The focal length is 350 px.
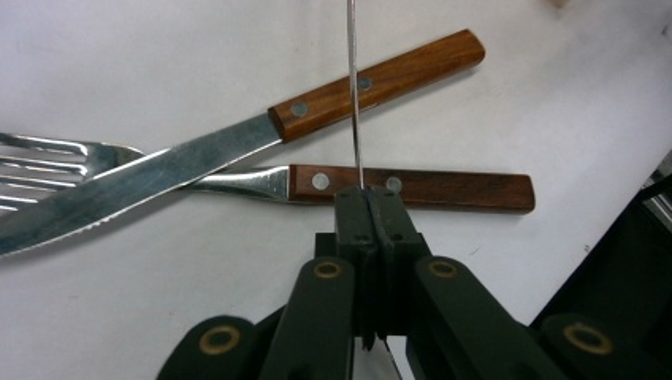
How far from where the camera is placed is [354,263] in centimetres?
7.8

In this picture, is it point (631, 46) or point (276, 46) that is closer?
point (276, 46)

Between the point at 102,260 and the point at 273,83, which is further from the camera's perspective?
the point at 273,83

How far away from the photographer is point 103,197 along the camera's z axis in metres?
0.105

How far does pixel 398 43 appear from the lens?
150mm

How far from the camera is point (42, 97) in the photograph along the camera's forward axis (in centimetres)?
11.2

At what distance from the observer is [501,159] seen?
14.9 cm

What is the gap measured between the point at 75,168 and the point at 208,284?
0.181ft

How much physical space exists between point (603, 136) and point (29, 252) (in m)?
0.235

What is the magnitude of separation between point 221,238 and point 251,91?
0.183 feet

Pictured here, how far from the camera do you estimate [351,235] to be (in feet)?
0.266

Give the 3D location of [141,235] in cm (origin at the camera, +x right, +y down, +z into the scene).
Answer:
(-6.2, 1.4, 11.0)

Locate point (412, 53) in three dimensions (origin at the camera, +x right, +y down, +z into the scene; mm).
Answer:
(31, -55, 138)

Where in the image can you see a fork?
(381, 186)

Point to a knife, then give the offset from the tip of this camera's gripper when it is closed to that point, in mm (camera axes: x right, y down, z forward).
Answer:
[240,143], offset (-42, -24, 4)

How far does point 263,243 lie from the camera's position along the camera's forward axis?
118mm

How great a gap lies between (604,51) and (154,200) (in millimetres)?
227

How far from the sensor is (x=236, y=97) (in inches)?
5.02

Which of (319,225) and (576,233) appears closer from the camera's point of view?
(319,225)
